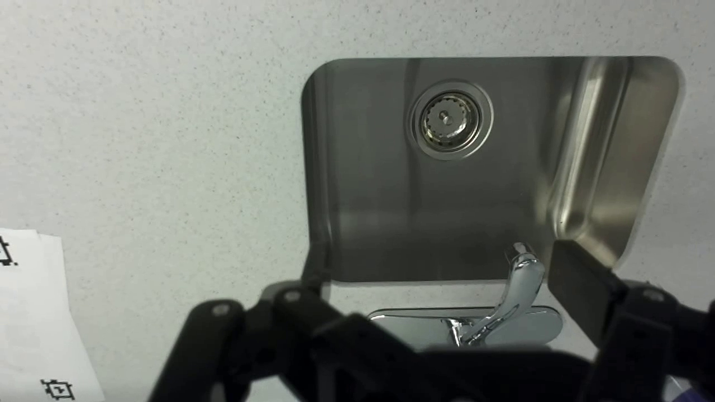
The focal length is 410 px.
The offset in depth of the sink near (380,167) relative to the surface at (428,291) is 0.09 m.
The offset in depth of the surface at (420,277) relative to the surface at (199,371) is 0.47 m.
The offset in depth of the surface at (291,276) relative to the surface at (188,331) is 0.39 m.
The offset in depth of the surface at (504,213) relative to the surface at (620,317) is 0.54 m.
A string stretched from the sink near (380,167) to the surface at (420,277) would measure 0.17 m.
distance from the surface at (199,371) to the surface at (620,317) is roughly 0.10 m
